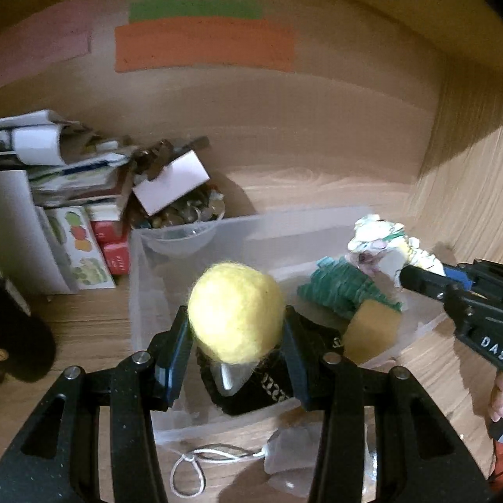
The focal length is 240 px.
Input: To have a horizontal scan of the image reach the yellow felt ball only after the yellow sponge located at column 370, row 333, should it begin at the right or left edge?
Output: right
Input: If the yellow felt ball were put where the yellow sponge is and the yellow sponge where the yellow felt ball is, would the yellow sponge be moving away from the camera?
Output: no
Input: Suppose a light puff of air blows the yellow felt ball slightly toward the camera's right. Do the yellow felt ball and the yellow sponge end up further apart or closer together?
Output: closer together
